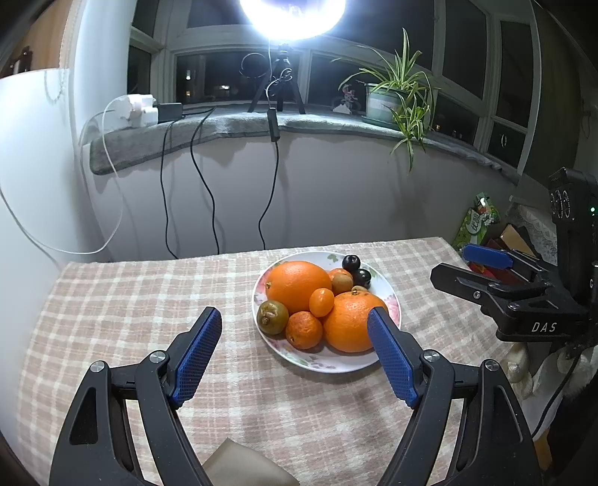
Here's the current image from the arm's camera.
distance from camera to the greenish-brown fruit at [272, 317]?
20.8 cm
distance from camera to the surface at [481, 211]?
62.5 cm
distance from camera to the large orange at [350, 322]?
20.4 cm
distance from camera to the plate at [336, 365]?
20.1 cm
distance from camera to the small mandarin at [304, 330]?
20.7 cm
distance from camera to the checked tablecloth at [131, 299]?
26.1 cm
